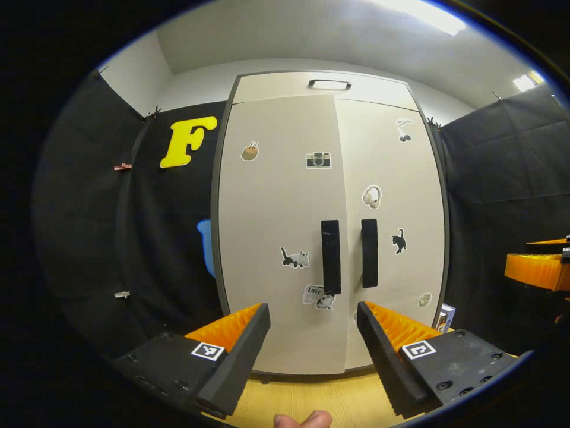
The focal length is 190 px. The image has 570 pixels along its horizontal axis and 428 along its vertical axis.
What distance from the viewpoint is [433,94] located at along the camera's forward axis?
895mm

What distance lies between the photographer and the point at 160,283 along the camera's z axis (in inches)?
28.86

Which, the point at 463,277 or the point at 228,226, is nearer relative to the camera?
the point at 228,226

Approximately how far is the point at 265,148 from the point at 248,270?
0.28 meters

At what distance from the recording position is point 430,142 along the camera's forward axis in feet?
1.12

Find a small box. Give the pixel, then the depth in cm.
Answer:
[445,317], 34.8 cm

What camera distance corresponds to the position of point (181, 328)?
0.72 meters

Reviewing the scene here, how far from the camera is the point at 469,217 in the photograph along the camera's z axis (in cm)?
66.0

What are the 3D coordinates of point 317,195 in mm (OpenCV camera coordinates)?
(63, -40, 360)

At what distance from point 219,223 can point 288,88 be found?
0.43 meters

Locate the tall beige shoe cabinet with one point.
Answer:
[329, 231]

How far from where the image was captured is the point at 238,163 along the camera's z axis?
1.247 feet

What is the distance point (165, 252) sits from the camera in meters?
0.76

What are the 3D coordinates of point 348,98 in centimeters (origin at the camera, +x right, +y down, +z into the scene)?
(15.4, -34.5, 39.2)

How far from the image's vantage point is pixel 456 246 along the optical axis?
70.2 cm

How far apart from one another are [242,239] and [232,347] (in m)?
0.29

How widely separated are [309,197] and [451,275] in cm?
101.0

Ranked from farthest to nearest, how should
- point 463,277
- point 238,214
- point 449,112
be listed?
point 449,112
point 463,277
point 238,214

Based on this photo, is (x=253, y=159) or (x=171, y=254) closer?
(x=253, y=159)
